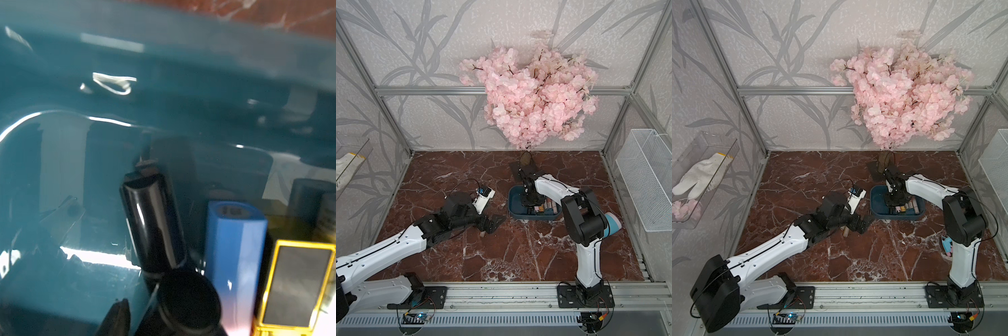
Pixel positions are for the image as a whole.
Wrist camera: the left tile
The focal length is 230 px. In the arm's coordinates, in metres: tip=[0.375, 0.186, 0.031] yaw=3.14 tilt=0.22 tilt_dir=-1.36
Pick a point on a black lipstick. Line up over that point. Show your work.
Black lipstick: pixel (188, 301)
Where the gripper would land: (160, 311)
Offset right in the image ≈ 0.009 m
Offset up in the image ≈ 0.023 m
Image right, in the arm's axes = (cos(yaw), sin(yaw)) = (cos(3.14), sin(3.14)) = (-1.000, 0.002)
Image up, in the arm's axes = (-sin(yaw), cos(yaw)) = (-0.002, -1.000)
Move = offset right × image right + offset up × image up = 0.009 × (-1.000, 0.002) + 0.023 × (-0.002, -1.000) = (-0.009, -0.023) m
Target = tip + move = (0.375, 0.186) + (-0.009, -0.023) = (0.366, 0.163) m
Distance to move = √((-0.009)² + (-0.023)²) = 0.025 m
Lined up to begin with (within 0.02 m)? 0.025 ≥ 0.02, so no
